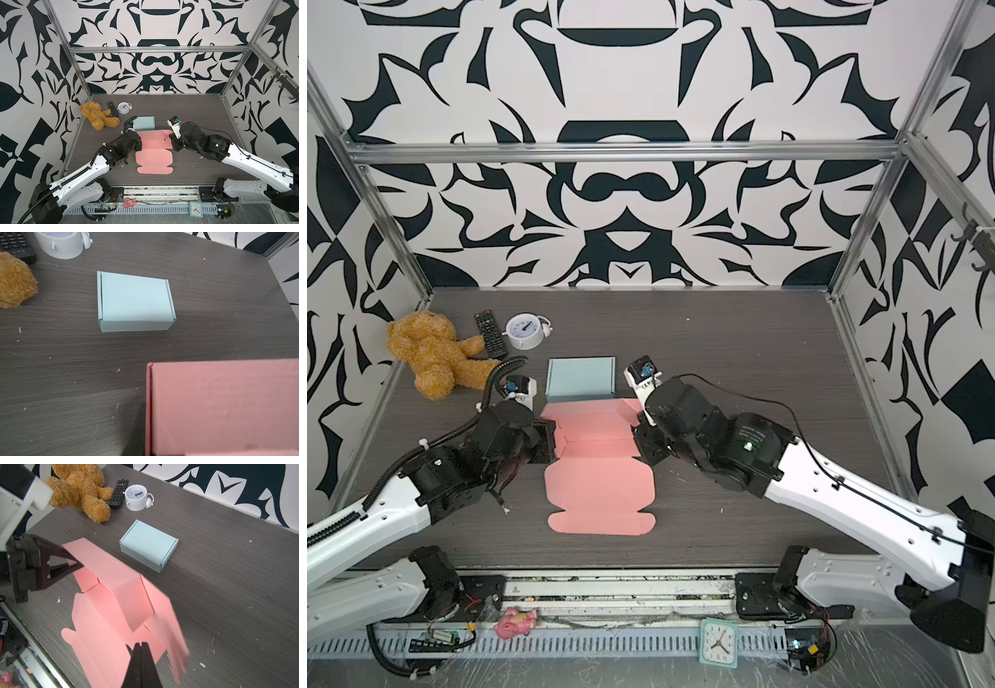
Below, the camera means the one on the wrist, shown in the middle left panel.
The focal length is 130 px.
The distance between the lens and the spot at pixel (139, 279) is 27 cm.
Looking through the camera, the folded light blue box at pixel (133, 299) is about 25 cm away.
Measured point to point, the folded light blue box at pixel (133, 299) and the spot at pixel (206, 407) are 23 cm apart.
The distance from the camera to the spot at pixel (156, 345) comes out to 28 cm.
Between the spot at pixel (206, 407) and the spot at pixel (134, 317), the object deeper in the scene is the spot at pixel (134, 317).
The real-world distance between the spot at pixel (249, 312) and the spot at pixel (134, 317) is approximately 40 cm.
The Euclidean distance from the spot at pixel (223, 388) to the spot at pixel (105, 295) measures 23 cm.
